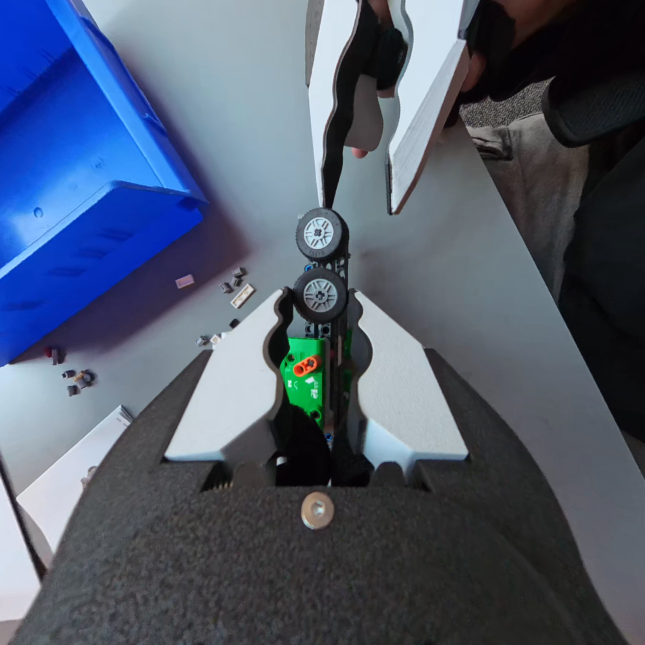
Could you estimate how far the point at 30,119 is from the camera? Round it.
Looks like 25 cm.
Is the camera closer to the point at 632,489 than to the point at 582,154? (yes/no)
yes
Going by depth from the camera, is the point at 157,282 the nearer one relative to the point at 554,638? (yes/no)
no
